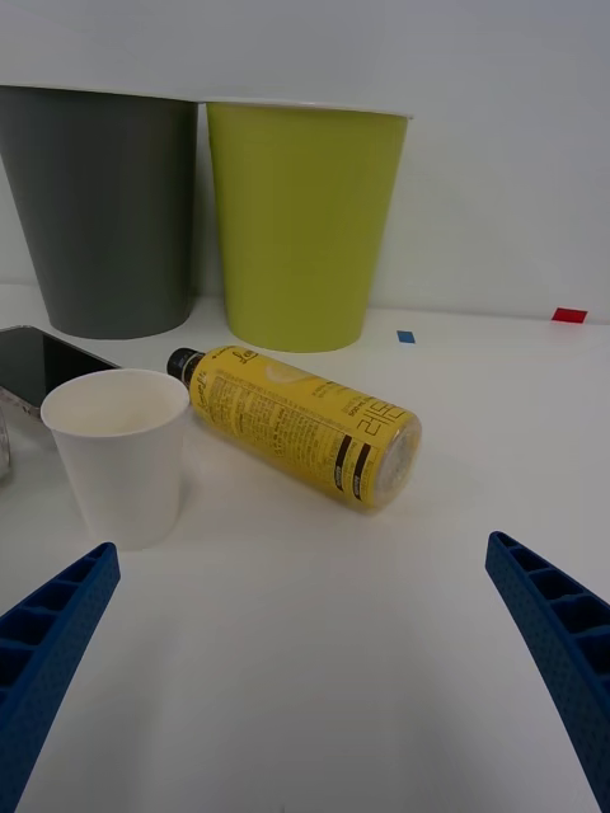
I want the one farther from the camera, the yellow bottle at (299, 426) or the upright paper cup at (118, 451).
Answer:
the yellow bottle
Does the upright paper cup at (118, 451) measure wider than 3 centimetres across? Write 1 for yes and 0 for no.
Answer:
1
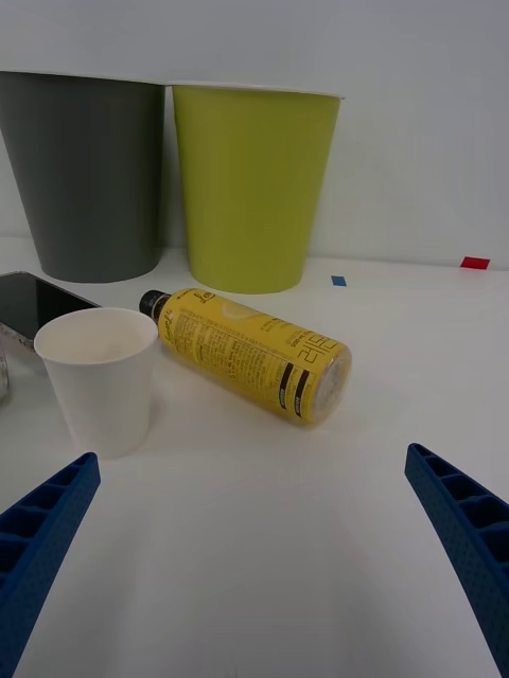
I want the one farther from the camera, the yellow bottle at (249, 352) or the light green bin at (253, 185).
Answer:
the light green bin
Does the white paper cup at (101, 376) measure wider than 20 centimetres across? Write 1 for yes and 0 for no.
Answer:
0
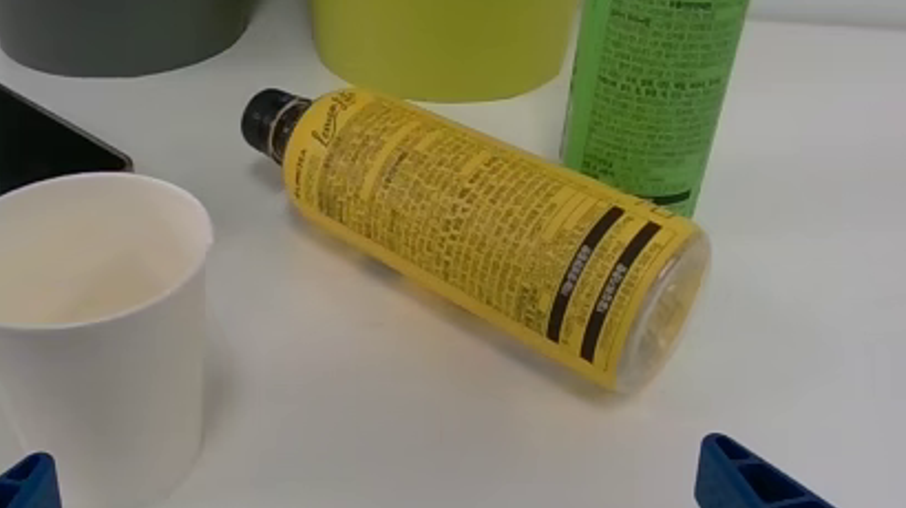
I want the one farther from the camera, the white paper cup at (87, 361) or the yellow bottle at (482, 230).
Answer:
the yellow bottle
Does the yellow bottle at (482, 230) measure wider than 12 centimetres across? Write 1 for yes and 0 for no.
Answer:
0
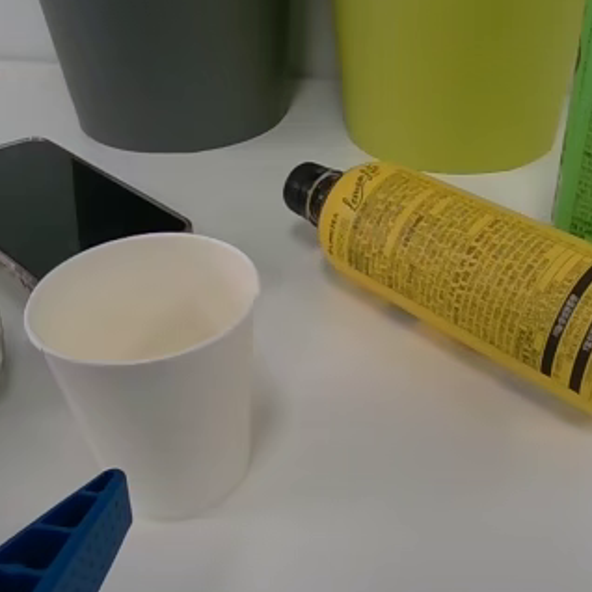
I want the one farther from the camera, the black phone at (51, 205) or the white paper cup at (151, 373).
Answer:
the black phone
